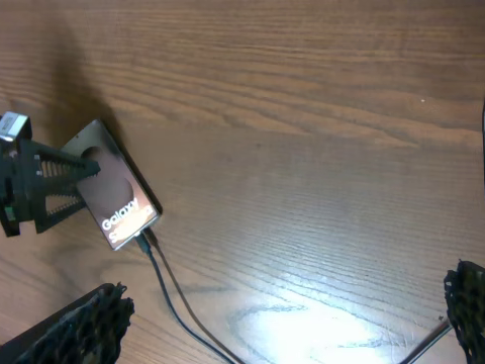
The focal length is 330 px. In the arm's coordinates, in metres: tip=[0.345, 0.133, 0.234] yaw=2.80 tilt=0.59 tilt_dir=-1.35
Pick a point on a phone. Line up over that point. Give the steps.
Phone: at (123, 210)
Spot straight below the gripper: (358, 230)
Gap right in the image: about -0.285 m
Gap up in the image: about 0.014 m
Image right, in the arm's axes = (cos(yaw), sin(yaw)) = (cos(2.80), sin(2.80)) = (-0.942, 0.335)
Image up, in the arm's axes = (-sin(yaw), cos(yaw)) = (-0.335, -0.942)
Move = gap right * image right + gap up * image up = -0.285 * (-0.942, 0.335) + 0.014 * (-0.335, -0.942) = (0.264, -0.109) m
New position = tip + move = (0.345, 0.133) + (0.264, -0.109) = (0.609, 0.024) m
Distance to move = sqrt(0.264^2 + (-0.109)^2) = 0.286 m
Lined up to begin with (within 0.02 m)? 0.286 >= 0.02, so no
